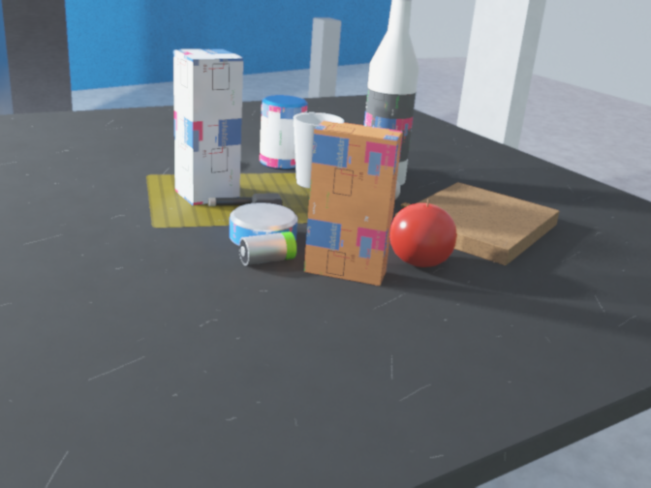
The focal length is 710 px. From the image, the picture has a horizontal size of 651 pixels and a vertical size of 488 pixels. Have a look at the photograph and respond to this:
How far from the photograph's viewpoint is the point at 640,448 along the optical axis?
65.03 inches

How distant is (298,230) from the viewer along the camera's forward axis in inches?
37.53

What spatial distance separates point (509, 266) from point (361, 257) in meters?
0.209

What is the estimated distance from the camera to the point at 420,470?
1.787 ft

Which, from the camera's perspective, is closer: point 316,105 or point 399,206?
point 399,206

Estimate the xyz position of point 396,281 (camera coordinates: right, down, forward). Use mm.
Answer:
(84, 44, 837)

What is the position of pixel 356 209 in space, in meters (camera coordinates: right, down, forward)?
(0.035, -0.038, 0.794)

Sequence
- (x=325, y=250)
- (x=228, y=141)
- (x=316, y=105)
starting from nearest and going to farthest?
(x=325, y=250) → (x=228, y=141) → (x=316, y=105)

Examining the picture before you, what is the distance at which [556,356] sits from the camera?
0.709 m

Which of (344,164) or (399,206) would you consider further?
(399,206)

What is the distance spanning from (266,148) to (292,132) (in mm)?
52

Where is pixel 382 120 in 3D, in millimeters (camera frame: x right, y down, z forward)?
(88, -192, 1104)

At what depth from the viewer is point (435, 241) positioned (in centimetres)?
83.5

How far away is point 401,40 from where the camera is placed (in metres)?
1.070

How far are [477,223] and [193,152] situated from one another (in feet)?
1.309

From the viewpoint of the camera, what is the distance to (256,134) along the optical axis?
4.492 ft

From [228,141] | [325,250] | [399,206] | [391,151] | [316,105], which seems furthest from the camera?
[316,105]

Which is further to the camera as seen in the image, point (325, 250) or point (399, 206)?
point (399, 206)

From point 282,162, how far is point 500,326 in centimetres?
53.9

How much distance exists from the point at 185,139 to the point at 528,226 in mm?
487

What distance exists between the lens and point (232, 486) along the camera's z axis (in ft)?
1.692

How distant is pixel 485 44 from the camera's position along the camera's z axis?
8.663 feet

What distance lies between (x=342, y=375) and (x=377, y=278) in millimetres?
190
